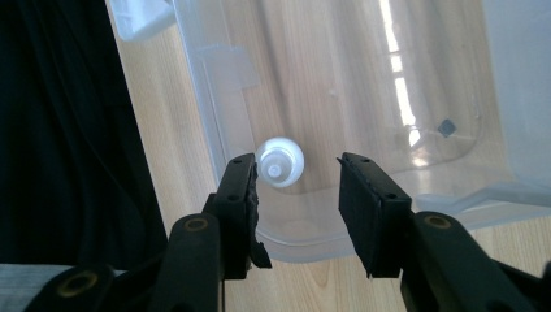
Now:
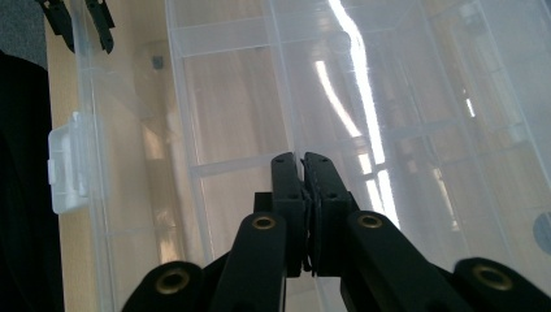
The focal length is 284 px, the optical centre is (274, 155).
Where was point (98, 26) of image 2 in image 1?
out of view
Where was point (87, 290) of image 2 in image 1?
[173, 155]
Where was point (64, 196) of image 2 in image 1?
[128, 19]
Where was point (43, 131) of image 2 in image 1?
out of view
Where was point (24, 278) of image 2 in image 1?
[103, 143]
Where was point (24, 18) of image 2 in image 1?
out of view
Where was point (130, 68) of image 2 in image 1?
out of view
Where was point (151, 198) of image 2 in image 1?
[232, 42]
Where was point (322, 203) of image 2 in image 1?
on the gripper
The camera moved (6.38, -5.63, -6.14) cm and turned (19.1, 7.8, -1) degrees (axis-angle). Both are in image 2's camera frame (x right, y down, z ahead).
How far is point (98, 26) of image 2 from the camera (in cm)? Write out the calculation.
Match in image 1: out of view, so can't triangulate
Estimated depth ≈ 22.3 cm
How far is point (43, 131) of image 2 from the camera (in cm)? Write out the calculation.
Match in image 1: out of view, so can't triangulate
Estimated depth ≈ 32.1 cm
